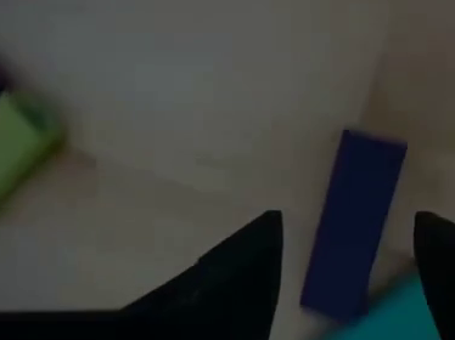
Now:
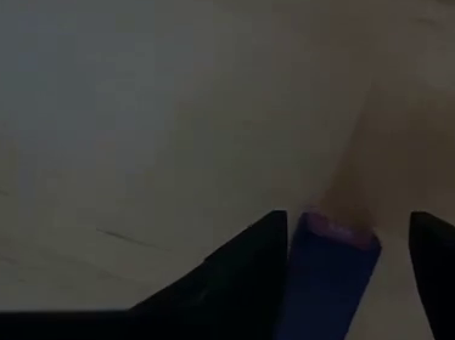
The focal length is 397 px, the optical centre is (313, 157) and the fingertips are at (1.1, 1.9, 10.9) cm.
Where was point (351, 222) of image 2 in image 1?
[383, 131]
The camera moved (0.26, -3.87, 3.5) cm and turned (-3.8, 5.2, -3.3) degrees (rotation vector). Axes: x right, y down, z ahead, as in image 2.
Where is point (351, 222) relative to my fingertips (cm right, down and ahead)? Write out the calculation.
In image 1: (383, 131)
Lens distortion: small
Corrected for the turn = (383, 131) rotated by (3.8, -5.2, 3.3) degrees = (349, 108)
Disparity in y = 108 − 222 = -114 px
Pixels from centre = 108 − 157 = -49 px
Depth = (focal length × move down − pixels from centre × move ahead) / disparity = (397 × (-3.87) − (-49) × 3.5) / (-114) = (-1536.39 − (-171.5)) / (-114) = -1364.89 / (-114) = 12.0 cm
Right of the camera = (x − centre x) × depth / focal length = (351 − 313) × 12.0 / 397 = 1.1 cm
Down from the camera = (y − centre y) × depth / focal length = (222 − 157) × 12.0 / 397 = 2.0 cm
From the fingertips = (right, down, depth) − fingertips = (1.1, 2.0, 12.0) − (1.1, 1.9, 10.9) = (0.0, 0.1, 1.1) cm
Would the fingertips close on that exact spot? maybe
